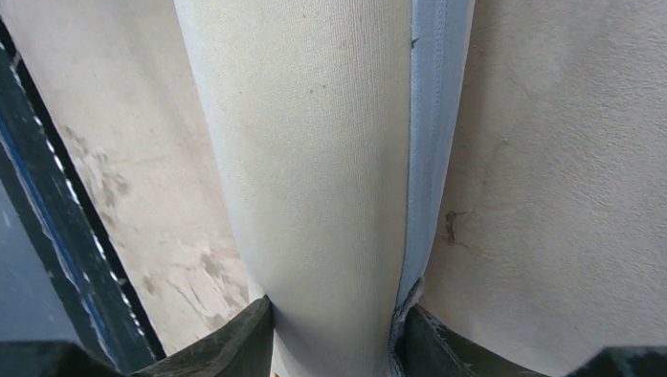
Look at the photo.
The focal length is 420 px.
Out of the spot at pixel (249,24) and the spot at pixel (491,24), which is closer in?
A) the spot at pixel (249,24)
B) the spot at pixel (491,24)
=> A) the spot at pixel (249,24)
Quick one: depth of the spot at pixel (200,219)?
A) 15 centimeters
B) 23 centimeters
=> B) 23 centimeters
Let me know the depth of the spot at pixel (65,185).
A) 22 centimeters
B) 32 centimeters
=> B) 32 centimeters
Compared with the spot at pixel (427,50), is the spot at pixel (148,206) closer to the camera?
A) No
B) Yes
=> A) No
how far between the spot at pixel (65,185) and the spot at pixel (491,24)
A) 32 centimeters
B) 14 centimeters
C) 21 centimeters
=> A) 32 centimeters
